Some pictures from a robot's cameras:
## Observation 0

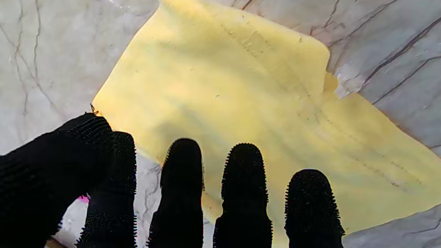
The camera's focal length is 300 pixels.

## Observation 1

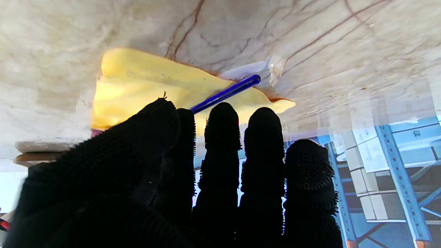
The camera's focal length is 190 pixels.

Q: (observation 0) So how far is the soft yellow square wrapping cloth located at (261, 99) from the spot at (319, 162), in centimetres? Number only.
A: 5
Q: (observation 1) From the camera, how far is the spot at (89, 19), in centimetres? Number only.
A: 7
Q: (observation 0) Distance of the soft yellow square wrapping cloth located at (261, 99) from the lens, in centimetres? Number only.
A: 16
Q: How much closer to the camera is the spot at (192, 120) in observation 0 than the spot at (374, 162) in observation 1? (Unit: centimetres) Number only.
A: 18
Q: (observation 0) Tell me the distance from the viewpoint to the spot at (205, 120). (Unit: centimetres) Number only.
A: 17
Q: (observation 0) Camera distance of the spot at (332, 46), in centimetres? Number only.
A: 13
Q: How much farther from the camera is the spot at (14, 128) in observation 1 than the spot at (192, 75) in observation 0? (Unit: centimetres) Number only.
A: 3
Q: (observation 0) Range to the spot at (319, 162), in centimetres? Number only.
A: 17
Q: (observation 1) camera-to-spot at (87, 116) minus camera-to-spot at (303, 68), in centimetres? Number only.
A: 5
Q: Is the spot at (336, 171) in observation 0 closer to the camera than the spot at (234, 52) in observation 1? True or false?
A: false
